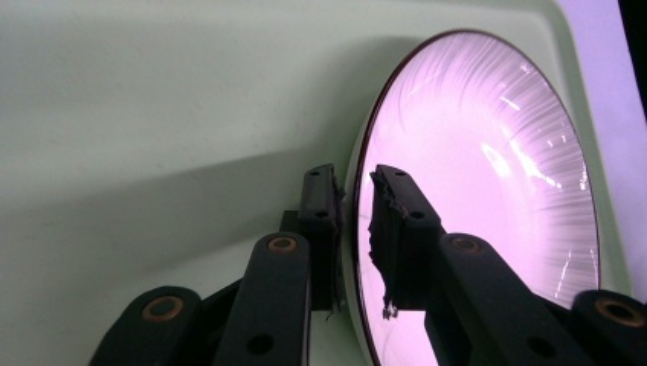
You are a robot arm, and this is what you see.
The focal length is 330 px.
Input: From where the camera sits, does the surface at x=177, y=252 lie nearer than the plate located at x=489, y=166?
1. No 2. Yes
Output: 2. Yes
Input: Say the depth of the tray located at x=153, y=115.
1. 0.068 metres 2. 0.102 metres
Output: 2. 0.102 metres
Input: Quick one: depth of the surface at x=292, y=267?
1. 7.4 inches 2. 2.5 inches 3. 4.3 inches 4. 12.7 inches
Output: 2. 2.5 inches
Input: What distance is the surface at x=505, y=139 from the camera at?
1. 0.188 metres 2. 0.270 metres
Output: 1. 0.188 metres
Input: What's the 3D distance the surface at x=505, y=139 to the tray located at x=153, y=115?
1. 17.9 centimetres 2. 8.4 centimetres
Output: 1. 17.9 centimetres
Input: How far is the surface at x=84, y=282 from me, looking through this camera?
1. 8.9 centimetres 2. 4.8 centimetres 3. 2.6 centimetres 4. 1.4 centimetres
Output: 1. 8.9 centimetres
